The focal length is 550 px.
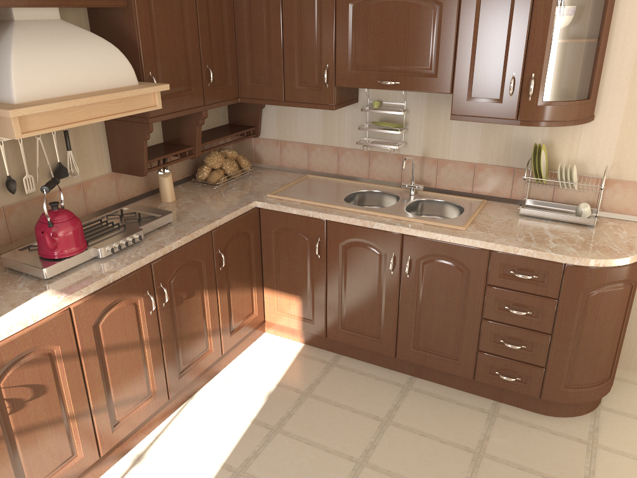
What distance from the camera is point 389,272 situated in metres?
2.70

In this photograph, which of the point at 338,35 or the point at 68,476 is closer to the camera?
the point at 68,476

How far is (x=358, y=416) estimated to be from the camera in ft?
8.55

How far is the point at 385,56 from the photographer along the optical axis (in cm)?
265

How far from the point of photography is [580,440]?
8.05 ft

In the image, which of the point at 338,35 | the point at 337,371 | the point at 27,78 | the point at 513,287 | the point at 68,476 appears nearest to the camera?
the point at 27,78

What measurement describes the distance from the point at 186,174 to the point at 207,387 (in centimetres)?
125

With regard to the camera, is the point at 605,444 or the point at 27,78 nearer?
the point at 27,78

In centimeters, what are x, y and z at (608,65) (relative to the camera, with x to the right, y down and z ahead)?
(131, -78, 249)

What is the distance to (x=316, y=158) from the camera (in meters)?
3.36

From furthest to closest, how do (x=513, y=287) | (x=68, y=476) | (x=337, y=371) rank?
1. (x=337, y=371)
2. (x=513, y=287)
3. (x=68, y=476)

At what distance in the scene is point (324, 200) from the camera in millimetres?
2932

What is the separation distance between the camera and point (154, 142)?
3.02m

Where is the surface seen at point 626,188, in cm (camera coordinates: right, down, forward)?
(146, -24, 262)

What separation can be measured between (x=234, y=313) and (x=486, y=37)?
182 cm

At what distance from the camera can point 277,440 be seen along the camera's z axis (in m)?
2.46

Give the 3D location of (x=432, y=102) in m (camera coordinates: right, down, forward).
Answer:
(0.60, -0.72, 2.92)

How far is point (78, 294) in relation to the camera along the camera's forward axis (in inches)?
79.1

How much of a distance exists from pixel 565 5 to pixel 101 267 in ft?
7.08

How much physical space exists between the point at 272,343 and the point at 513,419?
1.34m

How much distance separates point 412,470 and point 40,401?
147cm

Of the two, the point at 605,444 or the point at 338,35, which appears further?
the point at 338,35

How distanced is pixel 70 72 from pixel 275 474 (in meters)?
1.78
